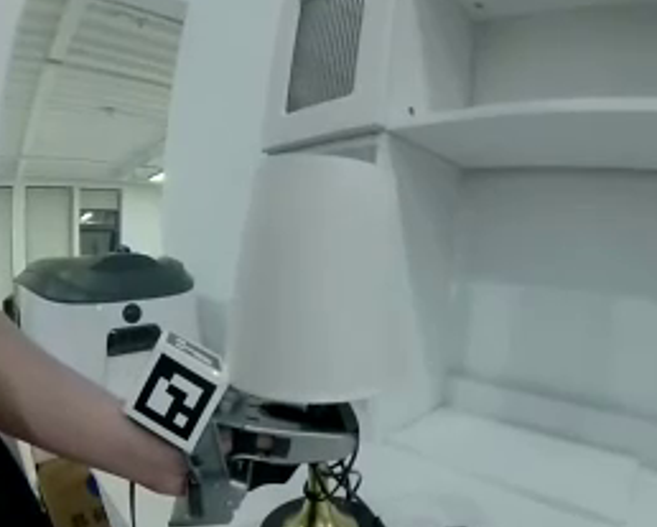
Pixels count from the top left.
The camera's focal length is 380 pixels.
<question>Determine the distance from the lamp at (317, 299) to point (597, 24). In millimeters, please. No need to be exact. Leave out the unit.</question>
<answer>692</answer>
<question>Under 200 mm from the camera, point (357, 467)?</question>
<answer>no</answer>
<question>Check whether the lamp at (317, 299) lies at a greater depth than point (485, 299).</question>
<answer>no</answer>
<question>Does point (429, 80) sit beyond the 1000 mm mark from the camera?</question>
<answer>no</answer>
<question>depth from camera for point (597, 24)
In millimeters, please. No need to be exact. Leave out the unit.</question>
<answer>540</answer>
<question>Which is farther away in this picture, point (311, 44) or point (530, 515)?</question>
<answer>point (311, 44)</answer>
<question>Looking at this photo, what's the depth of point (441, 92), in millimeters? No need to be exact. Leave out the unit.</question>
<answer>663</answer>
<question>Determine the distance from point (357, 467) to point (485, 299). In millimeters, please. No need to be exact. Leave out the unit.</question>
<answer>390</answer>
